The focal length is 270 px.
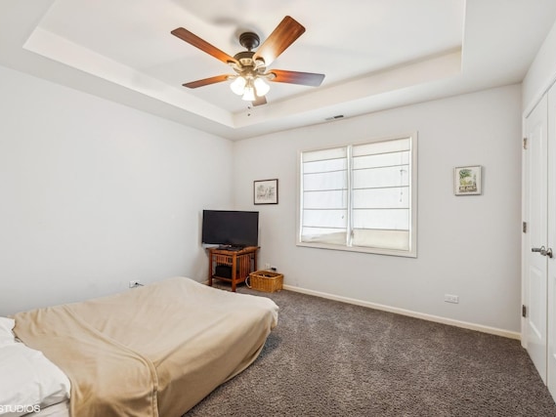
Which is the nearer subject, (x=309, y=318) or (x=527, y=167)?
(x=527, y=167)

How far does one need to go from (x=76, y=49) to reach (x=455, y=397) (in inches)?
166

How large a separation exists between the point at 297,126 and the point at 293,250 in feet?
6.39

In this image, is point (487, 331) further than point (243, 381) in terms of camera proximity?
Yes

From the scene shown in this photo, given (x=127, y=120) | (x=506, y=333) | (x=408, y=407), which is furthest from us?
(x=127, y=120)

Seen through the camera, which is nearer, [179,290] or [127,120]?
[179,290]

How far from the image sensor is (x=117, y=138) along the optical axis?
335 centimetres

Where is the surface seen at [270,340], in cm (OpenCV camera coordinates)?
(-8, 128, 265)

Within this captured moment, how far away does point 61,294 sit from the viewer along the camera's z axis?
2.84 m

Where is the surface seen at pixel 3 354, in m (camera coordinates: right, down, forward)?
(-1.34, 0.71, 1.30)

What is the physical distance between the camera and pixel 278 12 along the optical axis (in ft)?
6.93

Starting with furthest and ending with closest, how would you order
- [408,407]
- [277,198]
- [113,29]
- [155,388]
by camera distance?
1. [277,198]
2. [113,29]
3. [408,407]
4. [155,388]

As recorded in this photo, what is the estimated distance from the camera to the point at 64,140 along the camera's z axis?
287cm

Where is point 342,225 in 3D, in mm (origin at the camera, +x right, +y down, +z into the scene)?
(930, 242, 3965)

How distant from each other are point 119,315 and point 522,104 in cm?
415

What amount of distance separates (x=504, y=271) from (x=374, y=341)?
1528mm

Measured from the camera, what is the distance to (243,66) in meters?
2.32

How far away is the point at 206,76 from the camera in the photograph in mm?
3090

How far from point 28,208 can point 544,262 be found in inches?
177

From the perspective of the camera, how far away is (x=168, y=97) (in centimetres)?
334

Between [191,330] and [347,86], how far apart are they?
3069 millimetres

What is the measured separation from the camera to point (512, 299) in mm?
2793

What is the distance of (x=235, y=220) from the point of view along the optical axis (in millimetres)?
4350
